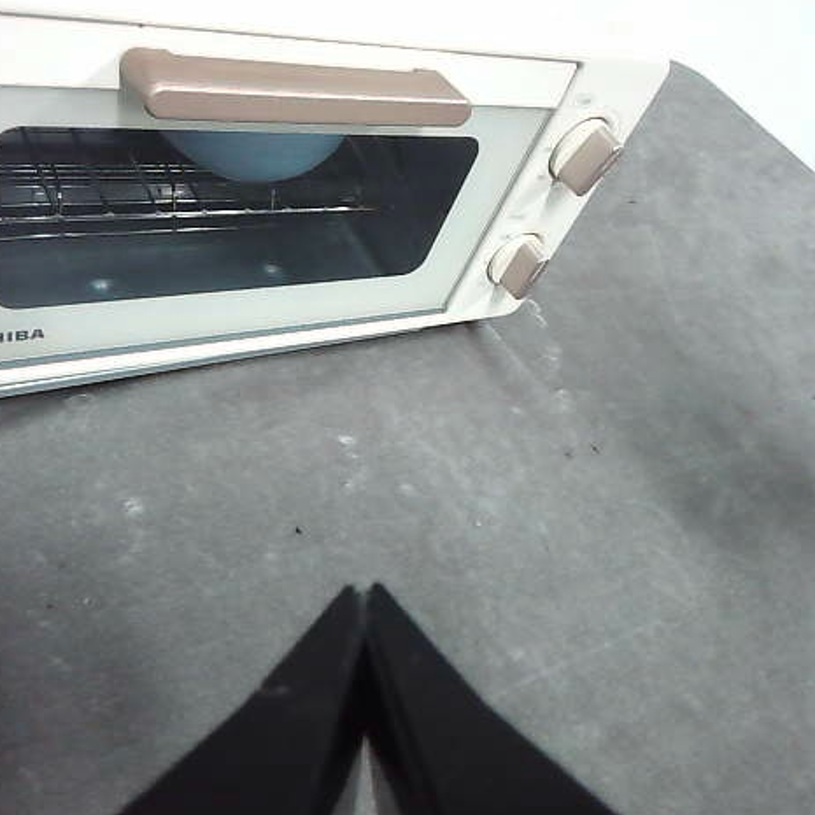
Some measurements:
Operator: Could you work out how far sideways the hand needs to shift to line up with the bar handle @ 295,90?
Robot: Left 1.0 inches
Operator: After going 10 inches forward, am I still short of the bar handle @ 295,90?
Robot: No
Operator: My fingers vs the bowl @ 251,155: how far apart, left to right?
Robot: Left 1.9 inches
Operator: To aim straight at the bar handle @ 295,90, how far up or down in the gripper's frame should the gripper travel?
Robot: Up 3.1 inches
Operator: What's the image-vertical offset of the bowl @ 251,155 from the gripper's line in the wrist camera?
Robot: Up 2.2 inches
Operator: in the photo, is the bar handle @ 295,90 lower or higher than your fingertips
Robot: Higher
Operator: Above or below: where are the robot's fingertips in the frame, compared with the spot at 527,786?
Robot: Above
